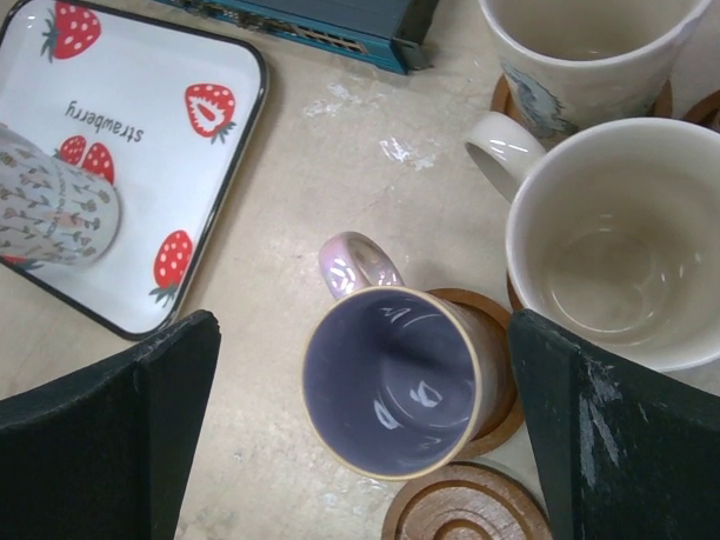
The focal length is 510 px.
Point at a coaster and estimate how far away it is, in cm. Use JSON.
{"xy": [464, 501], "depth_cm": 31.9}
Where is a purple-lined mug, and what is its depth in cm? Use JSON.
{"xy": [405, 378], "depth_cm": 33.8}
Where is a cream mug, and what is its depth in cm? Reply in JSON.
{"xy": [651, 231], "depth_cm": 27.4}
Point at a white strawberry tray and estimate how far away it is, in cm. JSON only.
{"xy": [128, 90], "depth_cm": 47.7}
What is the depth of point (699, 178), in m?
0.198
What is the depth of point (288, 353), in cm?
38.6
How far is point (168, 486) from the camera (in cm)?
11.2
